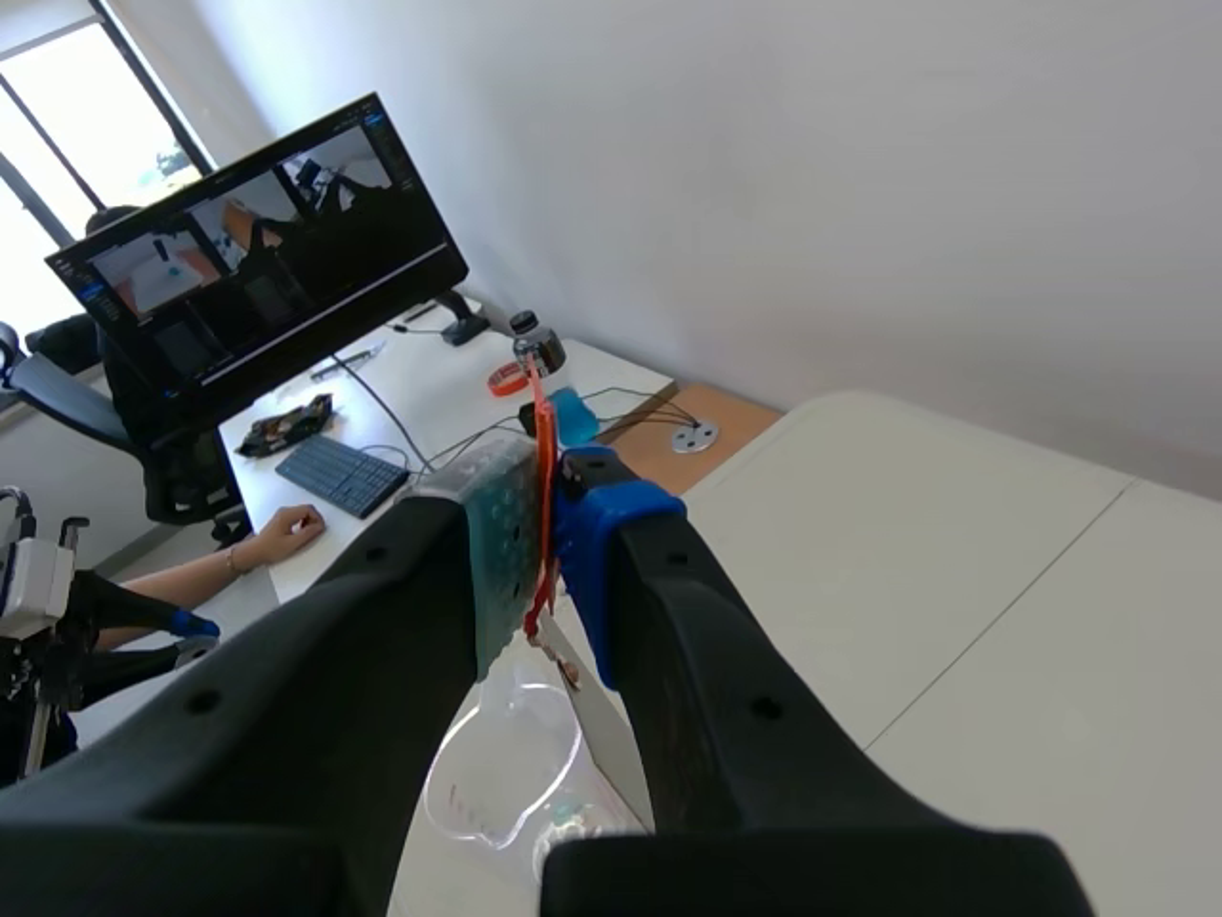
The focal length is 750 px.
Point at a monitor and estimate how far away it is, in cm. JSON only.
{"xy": [277, 258], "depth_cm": 133.7}
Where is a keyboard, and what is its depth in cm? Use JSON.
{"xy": [337, 472], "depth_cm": 138.9}
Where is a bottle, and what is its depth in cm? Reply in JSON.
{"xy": [537, 342], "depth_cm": 107.9}
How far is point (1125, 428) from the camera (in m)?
0.639
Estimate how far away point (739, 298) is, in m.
0.988
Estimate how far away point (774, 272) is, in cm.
89.8
